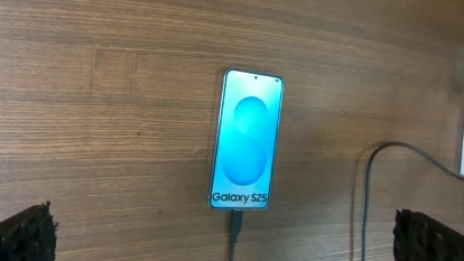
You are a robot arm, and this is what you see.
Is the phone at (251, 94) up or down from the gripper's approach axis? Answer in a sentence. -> You'd move down.
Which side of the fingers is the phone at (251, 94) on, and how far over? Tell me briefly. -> 2.1 cm to the right, approximately.
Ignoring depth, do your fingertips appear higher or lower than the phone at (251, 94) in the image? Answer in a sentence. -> The fingertips are lower in the image.
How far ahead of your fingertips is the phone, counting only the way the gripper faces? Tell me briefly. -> About 28.1 cm.
